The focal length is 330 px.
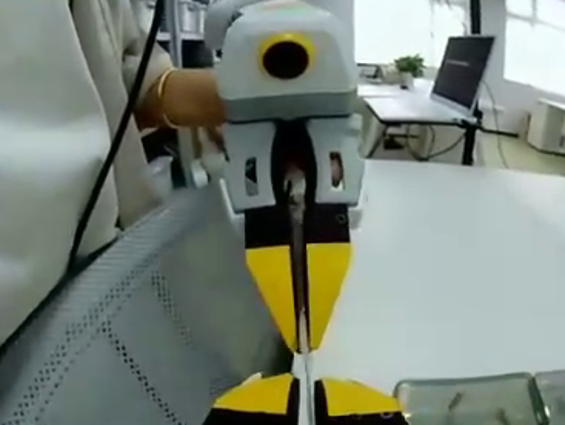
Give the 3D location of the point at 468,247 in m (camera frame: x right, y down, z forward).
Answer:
(0.268, 0.047, 0.413)

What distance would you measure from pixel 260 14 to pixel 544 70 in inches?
209.51

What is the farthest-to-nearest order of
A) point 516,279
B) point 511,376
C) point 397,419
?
point 516,279
point 511,376
point 397,419

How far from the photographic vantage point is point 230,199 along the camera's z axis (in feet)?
0.550

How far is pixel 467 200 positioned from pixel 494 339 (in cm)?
34.9

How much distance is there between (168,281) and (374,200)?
42.4 centimetres

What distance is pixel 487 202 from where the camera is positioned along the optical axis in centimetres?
53.3

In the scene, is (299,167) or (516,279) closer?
(299,167)

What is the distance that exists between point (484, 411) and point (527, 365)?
0.079 m

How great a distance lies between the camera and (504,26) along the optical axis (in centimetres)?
328.5

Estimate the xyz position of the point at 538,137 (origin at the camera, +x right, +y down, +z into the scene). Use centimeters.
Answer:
(343.3, -109.1, 334.5)

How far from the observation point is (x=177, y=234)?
0.784 feet

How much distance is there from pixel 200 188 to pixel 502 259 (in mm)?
400

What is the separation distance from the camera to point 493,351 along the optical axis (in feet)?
0.815

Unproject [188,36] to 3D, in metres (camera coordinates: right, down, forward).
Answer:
(-0.712, -1.307, 2.094)

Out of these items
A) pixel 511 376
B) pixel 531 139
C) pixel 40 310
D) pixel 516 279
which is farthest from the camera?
pixel 531 139

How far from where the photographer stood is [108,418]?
141 millimetres

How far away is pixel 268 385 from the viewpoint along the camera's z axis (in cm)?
9.4

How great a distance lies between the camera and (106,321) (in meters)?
0.171

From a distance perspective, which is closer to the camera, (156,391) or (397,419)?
(397,419)

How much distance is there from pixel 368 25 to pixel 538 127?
2.753 m

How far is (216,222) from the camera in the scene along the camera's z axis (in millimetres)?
276

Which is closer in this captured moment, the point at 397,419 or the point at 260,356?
the point at 397,419
